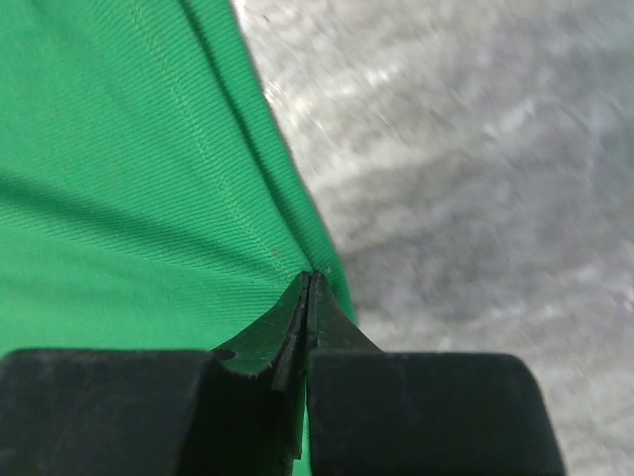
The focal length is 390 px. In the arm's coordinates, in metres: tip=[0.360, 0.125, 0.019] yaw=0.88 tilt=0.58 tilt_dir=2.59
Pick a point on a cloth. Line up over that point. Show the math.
Cloth: at (119, 178)
Where the gripper would land: (313, 275)
Error right in the image: about -0.078 m
Error up in the image: about 0.038 m
Image right, in the arm's axes = (cos(yaw), sin(yaw)) = (cos(0.88), sin(0.88)) = (0.637, 0.771)
Image up, in the arm's axes = (-sin(yaw), cos(yaw)) = (-0.771, 0.637)
Move = error right * image right + error up * image up = -0.078 * (0.637, 0.771) + 0.038 * (-0.771, 0.637) = (-0.079, -0.036) m
New position = tip + move = (0.360, 0.125) + (-0.079, -0.036) = (0.281, 0.089) m
Length of the move = sqrt((-0.079)^2 + (-0.036)^2) = 0.087 m
Lined up before moving (within 0.02 m)? 0.087 >= 0.02, so no
